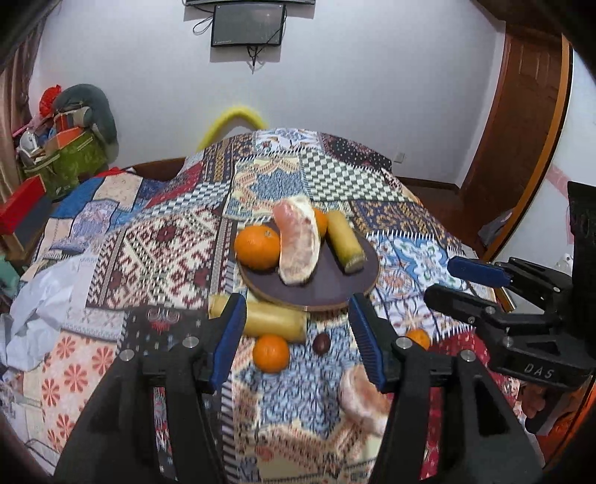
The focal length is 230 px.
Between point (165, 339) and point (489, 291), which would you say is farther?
point (489, 291)

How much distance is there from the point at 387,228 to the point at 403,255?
0.212 feet

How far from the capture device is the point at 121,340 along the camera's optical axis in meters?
0.195

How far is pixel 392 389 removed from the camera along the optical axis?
0.197 feet

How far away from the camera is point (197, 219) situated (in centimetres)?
35.4

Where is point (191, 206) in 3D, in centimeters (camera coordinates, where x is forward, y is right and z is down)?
(41.4, -21.2, -6.6)

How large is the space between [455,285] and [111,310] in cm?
53.0

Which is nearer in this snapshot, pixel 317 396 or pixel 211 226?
pixel 317 396

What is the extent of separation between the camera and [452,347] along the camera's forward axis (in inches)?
8.54

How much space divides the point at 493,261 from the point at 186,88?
2170 millimetres

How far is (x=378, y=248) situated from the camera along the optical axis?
347mm

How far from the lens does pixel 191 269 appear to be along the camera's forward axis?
0.892 feet

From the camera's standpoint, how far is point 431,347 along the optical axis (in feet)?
0.730

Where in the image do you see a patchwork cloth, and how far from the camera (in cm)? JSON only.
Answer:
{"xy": [178, 238], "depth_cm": 30.7}

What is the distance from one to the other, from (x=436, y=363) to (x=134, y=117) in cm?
169.9

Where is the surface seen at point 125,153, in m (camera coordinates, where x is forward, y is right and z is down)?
(1.180, -1.216, -0.610)

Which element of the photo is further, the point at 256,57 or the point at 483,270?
the point at 256,57

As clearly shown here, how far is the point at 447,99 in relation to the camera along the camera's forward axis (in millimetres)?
1298
